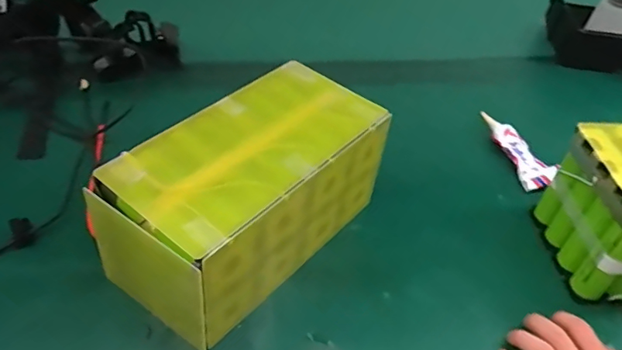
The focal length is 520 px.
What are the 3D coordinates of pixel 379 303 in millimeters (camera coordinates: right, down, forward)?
(80, 150, 613)

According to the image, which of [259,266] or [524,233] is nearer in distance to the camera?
[259,266]

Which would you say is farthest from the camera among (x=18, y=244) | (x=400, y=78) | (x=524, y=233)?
(x=400, y=78)

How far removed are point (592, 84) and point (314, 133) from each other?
2.151 feet

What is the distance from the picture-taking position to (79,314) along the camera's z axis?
0.512 m

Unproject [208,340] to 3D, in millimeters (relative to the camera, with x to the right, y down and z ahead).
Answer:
(-97, 156, 492)

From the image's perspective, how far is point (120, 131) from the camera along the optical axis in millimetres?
698

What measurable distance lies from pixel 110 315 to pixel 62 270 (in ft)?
0.242

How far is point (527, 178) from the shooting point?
71.1 cm

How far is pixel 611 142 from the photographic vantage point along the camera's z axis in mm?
558

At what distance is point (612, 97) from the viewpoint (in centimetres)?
93.2

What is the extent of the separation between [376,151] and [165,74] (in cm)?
41.6

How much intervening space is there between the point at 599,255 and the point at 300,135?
334 mm

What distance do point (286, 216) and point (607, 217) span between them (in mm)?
324

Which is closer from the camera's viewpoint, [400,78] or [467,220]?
[467,220]

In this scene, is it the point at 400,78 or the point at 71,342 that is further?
the point at 400,78

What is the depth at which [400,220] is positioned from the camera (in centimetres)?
69.2

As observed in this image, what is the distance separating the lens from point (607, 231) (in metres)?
0.536

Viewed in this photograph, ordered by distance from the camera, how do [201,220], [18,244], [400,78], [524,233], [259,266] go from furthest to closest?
[400,78]
[524,233]
[18,244]
[259,266]
[201,220]

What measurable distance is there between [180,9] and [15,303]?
95.5 centimetres

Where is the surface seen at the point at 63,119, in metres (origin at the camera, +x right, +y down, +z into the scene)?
(-0.349, -0.078, 0.721)

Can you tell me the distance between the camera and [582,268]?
0.574 m

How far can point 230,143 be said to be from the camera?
1.636ft
